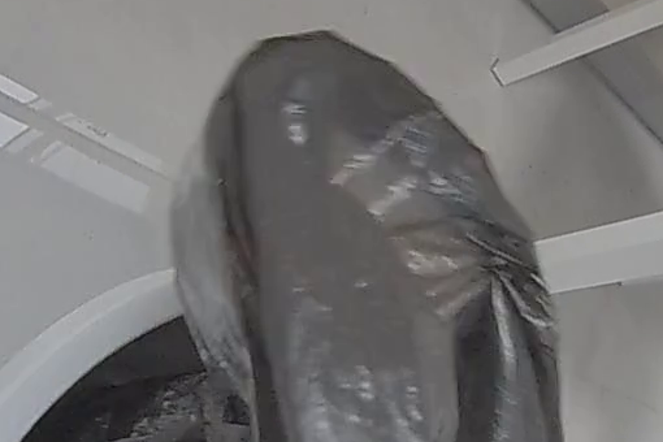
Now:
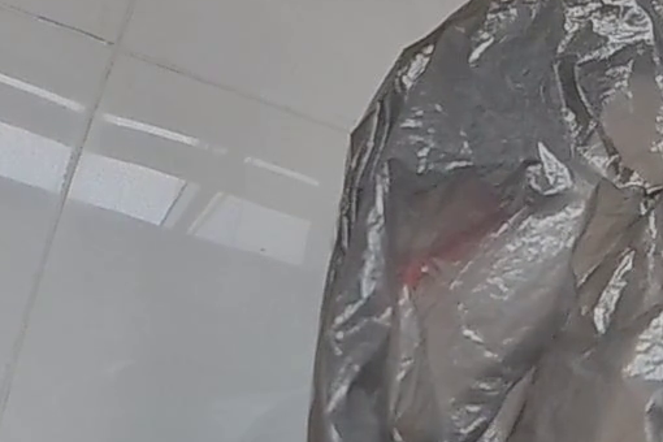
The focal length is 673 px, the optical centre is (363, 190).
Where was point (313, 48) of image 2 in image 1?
[83, 62]
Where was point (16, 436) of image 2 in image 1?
out of view
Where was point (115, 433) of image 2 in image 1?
out of view
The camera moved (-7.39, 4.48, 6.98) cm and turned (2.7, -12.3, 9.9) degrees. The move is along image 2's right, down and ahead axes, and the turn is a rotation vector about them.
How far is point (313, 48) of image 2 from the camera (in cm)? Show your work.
Same point in image 1: (83, 62)
Lens distortion: too large to triangulate
Depth by eye ≈ 39.5 cm
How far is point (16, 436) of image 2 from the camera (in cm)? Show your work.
Same point in image 1: out of view, so can't triangulate
Depth by eye ≈ 25.0 cm
